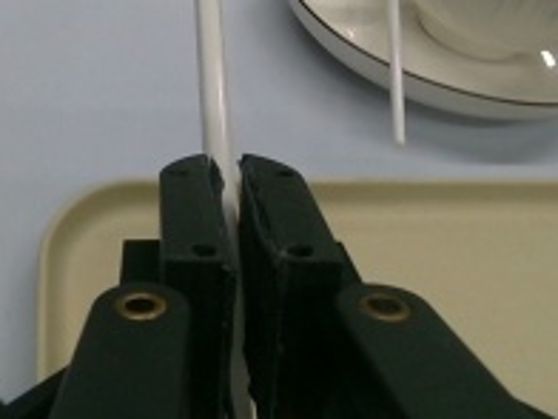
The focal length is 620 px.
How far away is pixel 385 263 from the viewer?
0.779 ft

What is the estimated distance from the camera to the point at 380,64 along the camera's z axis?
0.27 metres

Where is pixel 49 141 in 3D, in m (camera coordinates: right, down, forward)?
(-0.091, -0.027, 0.234)

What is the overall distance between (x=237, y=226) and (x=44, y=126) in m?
0.17

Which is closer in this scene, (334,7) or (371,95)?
(371,95)

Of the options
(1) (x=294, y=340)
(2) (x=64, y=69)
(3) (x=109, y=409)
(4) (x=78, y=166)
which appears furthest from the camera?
(2) (x=64, y=69)

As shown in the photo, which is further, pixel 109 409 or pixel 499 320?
pixel 499 320

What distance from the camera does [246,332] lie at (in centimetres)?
9.1

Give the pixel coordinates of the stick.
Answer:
[212, 47]

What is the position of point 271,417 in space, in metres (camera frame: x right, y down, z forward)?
(-0.001, 0.027, 0.083)

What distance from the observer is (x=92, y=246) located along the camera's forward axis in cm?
20.4

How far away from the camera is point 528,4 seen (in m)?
0.28

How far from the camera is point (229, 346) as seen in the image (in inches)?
3.28

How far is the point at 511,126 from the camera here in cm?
32.3

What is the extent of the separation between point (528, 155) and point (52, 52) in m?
0.23

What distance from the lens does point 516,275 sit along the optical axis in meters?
0.25

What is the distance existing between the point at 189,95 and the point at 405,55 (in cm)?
11.8

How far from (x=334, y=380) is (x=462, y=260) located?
18.3 cm
